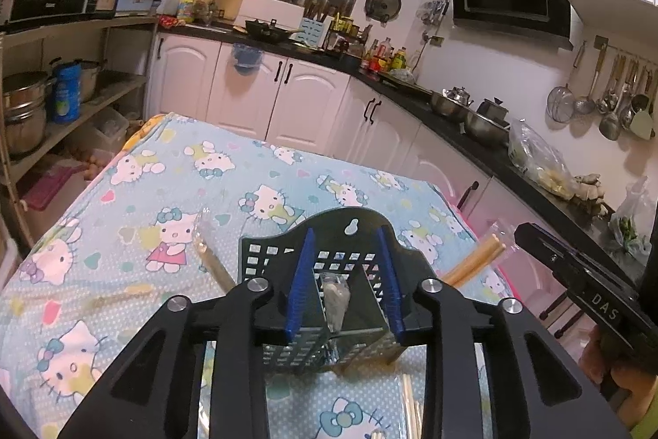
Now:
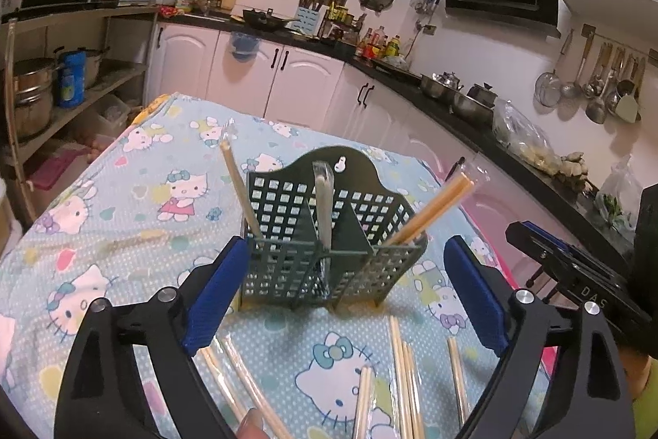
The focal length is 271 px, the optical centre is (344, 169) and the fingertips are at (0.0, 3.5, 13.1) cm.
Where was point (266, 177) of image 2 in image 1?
[263, 244]
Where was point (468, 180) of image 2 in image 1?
[500, 242]
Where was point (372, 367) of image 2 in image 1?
[383, 431]
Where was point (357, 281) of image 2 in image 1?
[369, 348]
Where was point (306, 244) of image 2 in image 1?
[312, 330]
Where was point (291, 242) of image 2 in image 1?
[296, 329]
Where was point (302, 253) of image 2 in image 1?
[307, 336]
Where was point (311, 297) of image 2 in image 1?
[318, 364]
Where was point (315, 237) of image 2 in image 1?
[323, 319]
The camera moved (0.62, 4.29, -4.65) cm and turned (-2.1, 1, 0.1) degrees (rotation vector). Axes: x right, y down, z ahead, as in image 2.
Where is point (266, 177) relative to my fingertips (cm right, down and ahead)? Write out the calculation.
Same point in image 1: (263, 244)
Lens distortion: small
With the camera's turn undone = (263, 244) rotated by (2.1, -1, -0.1) degrees = (259, 234)
Disparity in y = 234 - 177 = 57 px
Pixels from centre = 234 - 169 = 65 px
Depth = (focal length * move down - pixels from centre * move ahead) / disparity = (271 * 4.29 - 65 * (-4.65)) / 57 = (1162.59 - (-302.25)) / 57 = 1464.84 / 57 = 25.7 cm
Right of the camera ≈ -7.6 cm
Down from the camera ≈ 0.8 cm
Offset = (right, down, depth) - fingertips = (-7.6, 0.8, 25.7) - (0.0, 3.5, 13.1) = (-7.6, -2.7, 12.6) cm
Between the fingers? no
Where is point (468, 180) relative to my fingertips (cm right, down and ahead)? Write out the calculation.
Same point in image 1: (500, 242)
Lens distortion: too large to triangulate
Depth by eye ≈ 23.8 cm
Right of the camera ≈ 11.8 cm
Down from the camera ≈ 1.0 cm
Offset = (right, down, depth) - fingertips = (11.8, 1.0, 23.8) - (0.0, 3.5, 13.1) = (11.8, -2.5, 10.7) cm
Between the fingers? no
